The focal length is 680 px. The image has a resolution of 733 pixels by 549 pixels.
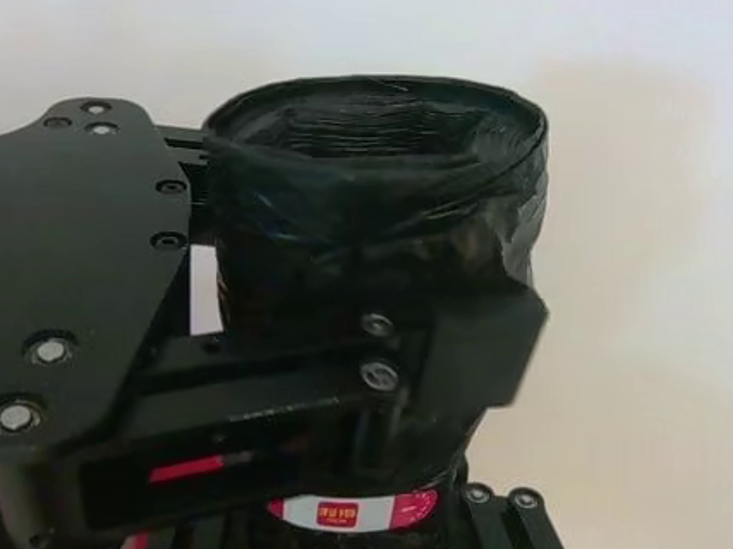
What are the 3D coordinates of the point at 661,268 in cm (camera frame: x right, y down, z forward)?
(10.1, -0.2, 24.0)

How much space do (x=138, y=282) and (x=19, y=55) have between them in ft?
1.01

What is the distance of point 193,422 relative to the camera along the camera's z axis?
82mm

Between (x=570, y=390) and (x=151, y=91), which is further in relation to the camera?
(x=151, y=91)

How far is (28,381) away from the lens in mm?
78

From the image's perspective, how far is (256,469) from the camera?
0.10 m

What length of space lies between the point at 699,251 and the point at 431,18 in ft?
0.39

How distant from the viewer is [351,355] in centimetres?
9.3

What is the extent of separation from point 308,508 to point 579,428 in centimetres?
19.3

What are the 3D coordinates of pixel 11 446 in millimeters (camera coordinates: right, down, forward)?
(-39, 19, 71)

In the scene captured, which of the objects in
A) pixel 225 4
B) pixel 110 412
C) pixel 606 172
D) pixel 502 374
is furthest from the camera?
pixel 225 4

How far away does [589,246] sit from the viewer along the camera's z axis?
0.816 ft

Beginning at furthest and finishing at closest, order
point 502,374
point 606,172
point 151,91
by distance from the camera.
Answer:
point 151,91
point 606,172
point 502,374

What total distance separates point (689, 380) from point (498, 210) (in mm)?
187

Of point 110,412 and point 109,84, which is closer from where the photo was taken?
point 110,412

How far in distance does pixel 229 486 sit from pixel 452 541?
0.07m

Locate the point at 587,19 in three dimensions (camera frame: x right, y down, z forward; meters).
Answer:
(0.068, -0.079, 0.216)

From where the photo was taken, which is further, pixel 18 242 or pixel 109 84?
pixel 109 84

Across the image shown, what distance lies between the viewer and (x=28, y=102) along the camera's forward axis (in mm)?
356

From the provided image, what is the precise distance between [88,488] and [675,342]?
0.724 feet

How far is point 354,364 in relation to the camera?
9.3 centimetres

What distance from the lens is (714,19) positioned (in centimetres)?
20.0

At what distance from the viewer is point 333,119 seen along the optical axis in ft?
0.41
